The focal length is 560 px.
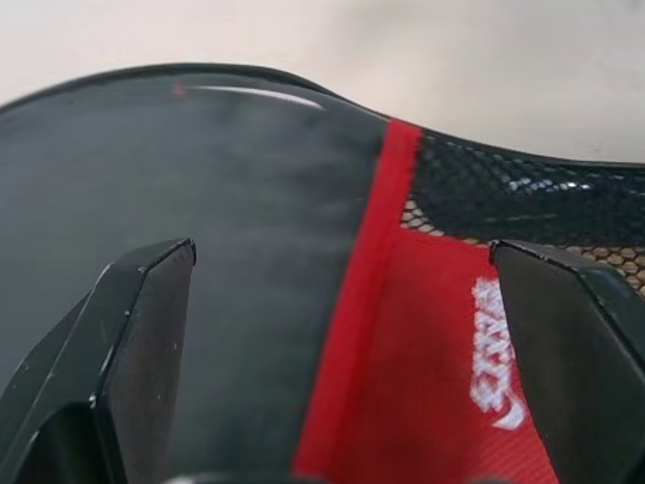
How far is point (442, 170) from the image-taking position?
182mm

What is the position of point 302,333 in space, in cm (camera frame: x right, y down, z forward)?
(-0.5, 2.2, 13.8)

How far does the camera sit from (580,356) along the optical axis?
0.077 m

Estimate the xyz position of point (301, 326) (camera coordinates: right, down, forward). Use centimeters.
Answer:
(-0.5, 2.1, 14.0)

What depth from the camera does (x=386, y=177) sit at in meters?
0.183

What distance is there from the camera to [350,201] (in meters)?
0.178

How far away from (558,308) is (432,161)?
109 mm

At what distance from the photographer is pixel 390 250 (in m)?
0.159

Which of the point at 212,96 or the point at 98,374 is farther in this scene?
the point at 212,96

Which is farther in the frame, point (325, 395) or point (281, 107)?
point (281, 107)

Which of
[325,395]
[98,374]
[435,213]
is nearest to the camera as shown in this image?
[98,374]

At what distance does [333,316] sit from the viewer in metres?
0.141

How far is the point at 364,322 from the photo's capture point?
0.449 ft

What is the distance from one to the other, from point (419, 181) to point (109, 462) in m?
0.137

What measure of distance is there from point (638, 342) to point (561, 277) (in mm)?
16

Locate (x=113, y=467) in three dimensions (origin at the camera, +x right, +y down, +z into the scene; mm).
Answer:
(-24, 26, 64)

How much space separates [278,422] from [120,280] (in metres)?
0.059

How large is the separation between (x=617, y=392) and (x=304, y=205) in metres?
0.122

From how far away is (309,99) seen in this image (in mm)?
219

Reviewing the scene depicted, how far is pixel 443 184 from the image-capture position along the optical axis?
7.04 inches

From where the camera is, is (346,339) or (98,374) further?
(346,339)

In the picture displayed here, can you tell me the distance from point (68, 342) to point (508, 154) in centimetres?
15.7

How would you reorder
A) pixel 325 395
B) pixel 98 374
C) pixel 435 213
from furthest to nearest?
pixel 435 213 → pixel 325 395 → pixel 98 374
